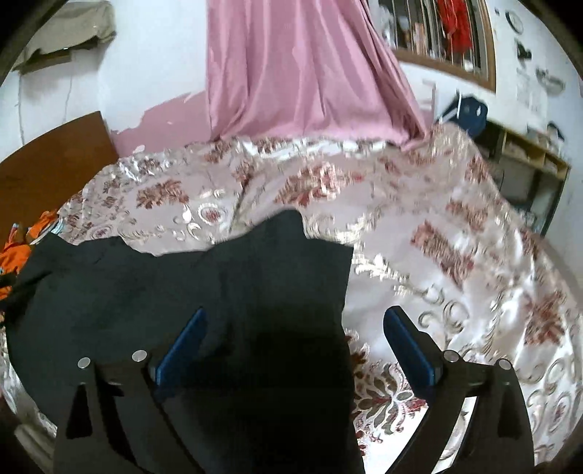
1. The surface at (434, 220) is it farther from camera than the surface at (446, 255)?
Yes.
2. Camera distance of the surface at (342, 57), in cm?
73.8
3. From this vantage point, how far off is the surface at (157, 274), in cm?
21.3
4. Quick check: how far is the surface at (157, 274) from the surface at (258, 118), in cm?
105.6
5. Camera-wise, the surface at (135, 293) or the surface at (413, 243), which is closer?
surface at (135, 293)
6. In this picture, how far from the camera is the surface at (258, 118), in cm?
101.5
